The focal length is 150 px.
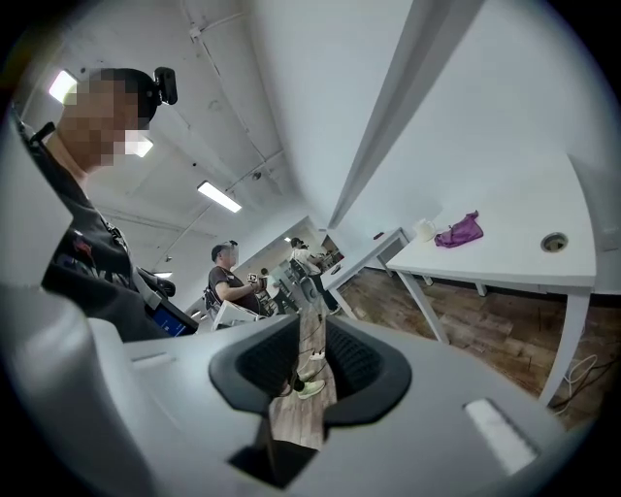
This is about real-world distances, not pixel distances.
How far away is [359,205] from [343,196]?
0.25m

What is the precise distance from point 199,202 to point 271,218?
1.87 m

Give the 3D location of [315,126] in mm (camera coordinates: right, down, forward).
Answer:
(17, -1117, 1156)

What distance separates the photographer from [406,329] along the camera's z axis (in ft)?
3.53

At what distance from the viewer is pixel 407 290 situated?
157.7 centimetres

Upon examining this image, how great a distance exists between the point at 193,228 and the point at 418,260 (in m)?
4.29

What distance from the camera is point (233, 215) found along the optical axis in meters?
3.69

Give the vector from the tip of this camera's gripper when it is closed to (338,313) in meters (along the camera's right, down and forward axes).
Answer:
(0.424, 1.125, 2.255)

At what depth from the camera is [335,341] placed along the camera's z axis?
0.09 m

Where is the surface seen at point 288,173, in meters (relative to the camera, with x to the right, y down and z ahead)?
(-0.611, -1.731, 3.286)

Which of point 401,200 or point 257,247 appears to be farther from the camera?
point 257,247

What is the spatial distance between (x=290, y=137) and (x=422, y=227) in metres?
2.06

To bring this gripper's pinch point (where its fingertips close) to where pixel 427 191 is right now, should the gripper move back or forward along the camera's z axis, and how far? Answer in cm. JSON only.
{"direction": "forward", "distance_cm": 71.1}

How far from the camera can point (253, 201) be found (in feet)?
11.79

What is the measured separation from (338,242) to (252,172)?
102.55 inches

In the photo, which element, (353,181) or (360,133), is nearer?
(360,133)

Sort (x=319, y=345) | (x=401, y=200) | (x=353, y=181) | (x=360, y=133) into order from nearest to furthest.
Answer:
(x=360, y=133) < (x=401, y=200) < (x=353, y=181) < (x=319, y=345)

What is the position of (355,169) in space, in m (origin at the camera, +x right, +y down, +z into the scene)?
(0.396, -0.720, 1.271)

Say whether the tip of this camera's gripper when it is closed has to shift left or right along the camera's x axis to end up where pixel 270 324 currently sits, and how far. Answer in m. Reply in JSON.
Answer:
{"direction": "left", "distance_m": 0.022}

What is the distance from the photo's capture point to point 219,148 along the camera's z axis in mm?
1767

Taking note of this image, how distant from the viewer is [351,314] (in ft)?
4.25

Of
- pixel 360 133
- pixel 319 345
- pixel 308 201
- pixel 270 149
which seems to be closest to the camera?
pixel 360 133

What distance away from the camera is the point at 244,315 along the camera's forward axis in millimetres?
222

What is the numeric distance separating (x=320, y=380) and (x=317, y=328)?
3.913 ft

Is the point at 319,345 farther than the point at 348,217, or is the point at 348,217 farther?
the point at 348,217

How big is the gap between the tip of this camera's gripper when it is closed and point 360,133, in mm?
1114

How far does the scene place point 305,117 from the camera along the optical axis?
1.18 meters
